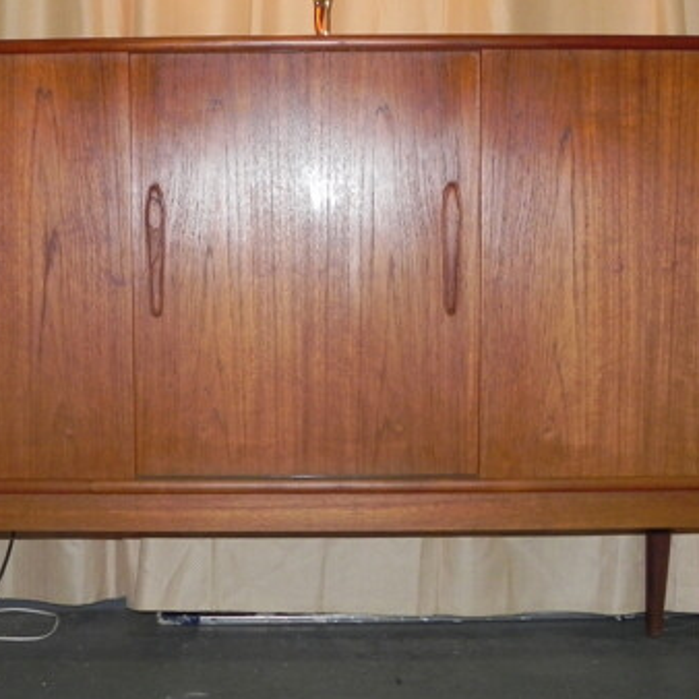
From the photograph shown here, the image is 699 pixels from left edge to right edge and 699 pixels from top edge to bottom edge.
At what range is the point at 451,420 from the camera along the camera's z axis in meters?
1.69

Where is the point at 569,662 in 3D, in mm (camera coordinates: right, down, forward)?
(385, 549, 2038)

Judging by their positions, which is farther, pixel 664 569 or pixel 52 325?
pixel 664 569

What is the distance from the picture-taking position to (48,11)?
2202mm

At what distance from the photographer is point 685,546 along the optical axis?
225 centimetres

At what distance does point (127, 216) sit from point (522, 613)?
3.70ft

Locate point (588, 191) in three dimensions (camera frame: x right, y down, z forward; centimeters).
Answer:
(34, -22, 168)

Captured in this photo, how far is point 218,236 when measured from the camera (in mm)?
1666

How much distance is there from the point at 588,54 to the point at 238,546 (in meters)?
1.10

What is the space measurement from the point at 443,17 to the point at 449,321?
2.54 ft

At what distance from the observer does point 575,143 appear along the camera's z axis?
1.67m

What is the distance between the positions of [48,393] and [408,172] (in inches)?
23.8

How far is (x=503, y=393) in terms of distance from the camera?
5.53 ft

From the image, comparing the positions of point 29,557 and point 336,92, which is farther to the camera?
point 29,557

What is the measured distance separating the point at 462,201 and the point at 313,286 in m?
0.24

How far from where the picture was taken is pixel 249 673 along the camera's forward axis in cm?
198

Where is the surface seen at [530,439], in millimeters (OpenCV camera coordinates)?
(261, 131, 1694)

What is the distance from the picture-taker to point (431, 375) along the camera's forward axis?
66.2 inches

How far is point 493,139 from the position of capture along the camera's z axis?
1665 mm

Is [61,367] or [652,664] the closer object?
[61,367]

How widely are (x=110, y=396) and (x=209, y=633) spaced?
703 mm
